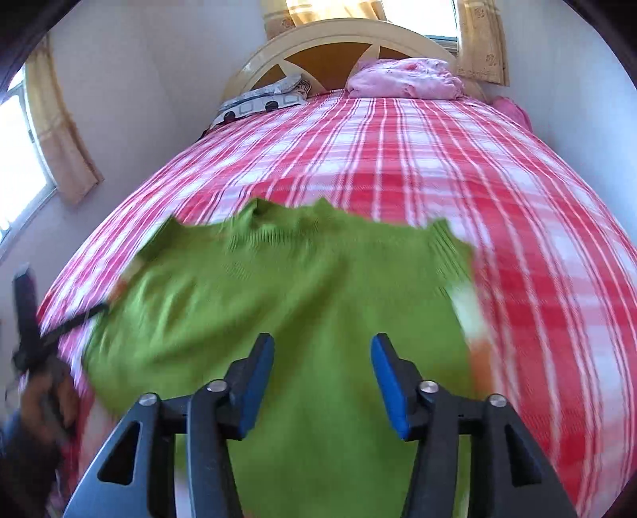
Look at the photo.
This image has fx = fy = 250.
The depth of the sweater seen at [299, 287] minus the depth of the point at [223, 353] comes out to 3.5 cm.
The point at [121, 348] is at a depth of 18.6 cm.
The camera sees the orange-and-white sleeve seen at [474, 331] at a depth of 14.2 cm.
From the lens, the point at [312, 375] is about 14.5 cm away.
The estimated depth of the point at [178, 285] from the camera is 23.2 cm.
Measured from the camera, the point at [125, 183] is 114.5 cm away.
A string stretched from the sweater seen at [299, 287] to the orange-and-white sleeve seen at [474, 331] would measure 14.2 cm.
